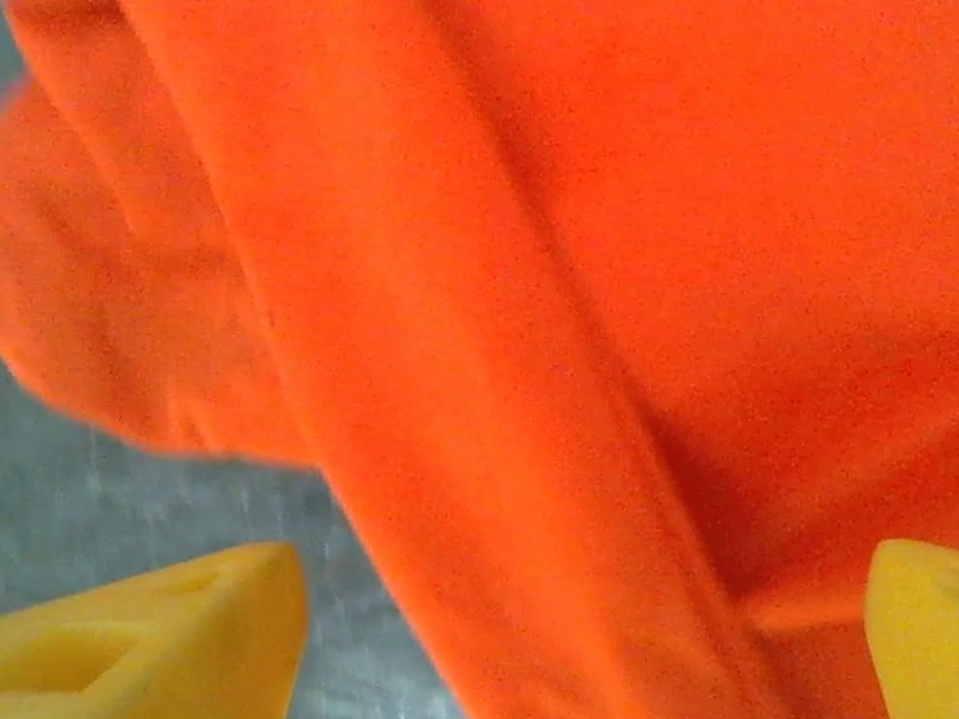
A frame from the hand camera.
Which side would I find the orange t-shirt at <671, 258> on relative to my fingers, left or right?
Right
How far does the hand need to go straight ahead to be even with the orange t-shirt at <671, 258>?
11.4 centimeters
